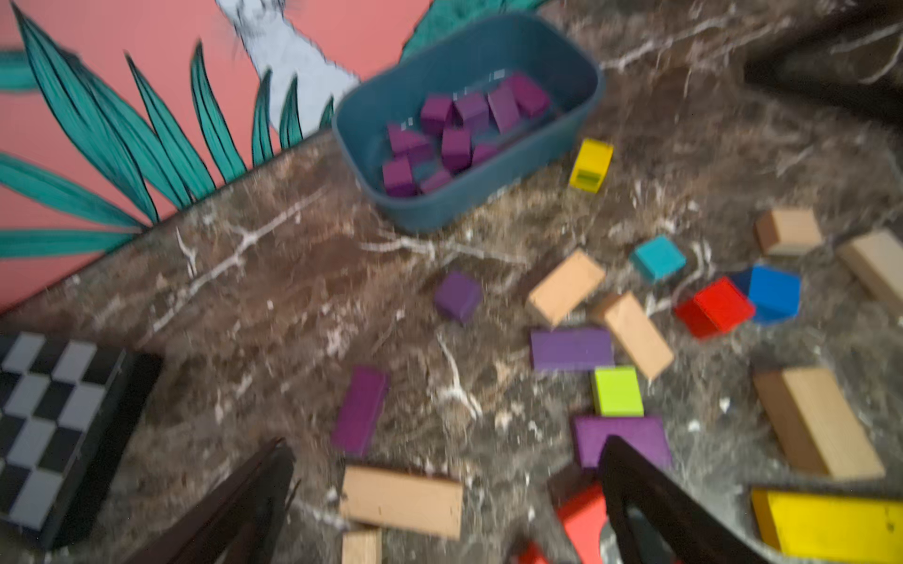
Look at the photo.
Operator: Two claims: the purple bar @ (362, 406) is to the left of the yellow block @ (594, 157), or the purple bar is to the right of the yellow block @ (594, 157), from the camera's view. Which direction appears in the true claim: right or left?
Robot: left
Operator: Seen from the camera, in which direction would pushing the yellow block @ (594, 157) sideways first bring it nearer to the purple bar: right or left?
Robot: left
